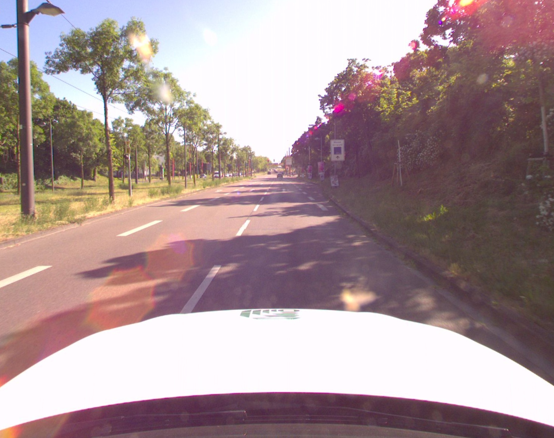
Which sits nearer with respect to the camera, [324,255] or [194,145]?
[324,255]

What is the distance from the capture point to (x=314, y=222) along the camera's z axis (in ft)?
37.3

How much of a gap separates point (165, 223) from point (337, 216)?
5756mm

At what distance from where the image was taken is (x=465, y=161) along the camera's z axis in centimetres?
1568

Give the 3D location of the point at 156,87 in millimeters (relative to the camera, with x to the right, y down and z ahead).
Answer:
(-4982, -5336, 14295)

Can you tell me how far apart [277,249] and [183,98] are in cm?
2138

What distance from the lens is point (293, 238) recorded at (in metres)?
8.60

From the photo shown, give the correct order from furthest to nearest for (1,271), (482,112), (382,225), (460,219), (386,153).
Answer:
1. (386,153)
2. (482,112)
3. (382,225)
4. (460,219)
5. (1,271)

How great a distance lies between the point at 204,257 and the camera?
6.83 m

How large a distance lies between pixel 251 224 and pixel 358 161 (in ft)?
100

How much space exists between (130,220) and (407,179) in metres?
14.1

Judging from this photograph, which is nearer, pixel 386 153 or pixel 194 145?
pixel 386 153

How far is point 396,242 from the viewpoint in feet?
24.4

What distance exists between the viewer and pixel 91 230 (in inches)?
394

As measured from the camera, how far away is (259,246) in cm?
778

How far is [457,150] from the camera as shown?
16.7 metres

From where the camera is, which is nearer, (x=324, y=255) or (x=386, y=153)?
(x=324, y=255)

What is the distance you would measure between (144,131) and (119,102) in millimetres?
36824

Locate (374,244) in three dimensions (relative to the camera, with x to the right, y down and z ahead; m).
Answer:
(2.04, 0.49, 7.92)

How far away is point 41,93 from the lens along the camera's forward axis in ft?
82.9

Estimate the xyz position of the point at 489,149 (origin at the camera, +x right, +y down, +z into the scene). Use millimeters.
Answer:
(8424, -2767, 14613)

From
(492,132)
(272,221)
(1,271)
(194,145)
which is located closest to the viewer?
(1,271)

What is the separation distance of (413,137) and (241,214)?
12695 millimetres
